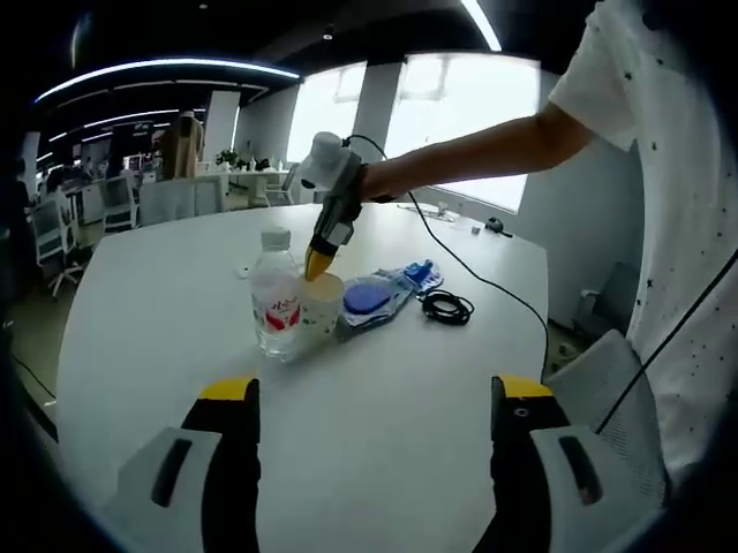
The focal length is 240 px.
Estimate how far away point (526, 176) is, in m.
1.91
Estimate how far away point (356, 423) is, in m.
0.24
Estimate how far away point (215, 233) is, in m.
0.66
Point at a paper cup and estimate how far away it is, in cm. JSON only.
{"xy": [321, 296], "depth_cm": 30.8}
